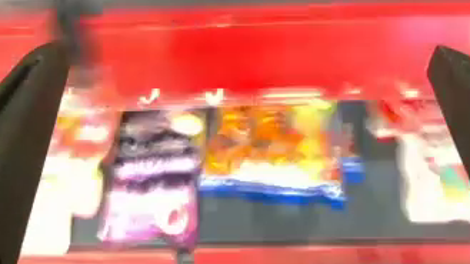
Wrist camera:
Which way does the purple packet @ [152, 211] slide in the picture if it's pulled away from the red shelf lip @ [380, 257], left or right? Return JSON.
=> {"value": "left"}
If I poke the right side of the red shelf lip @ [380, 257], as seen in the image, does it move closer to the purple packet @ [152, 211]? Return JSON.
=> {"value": "yes"}
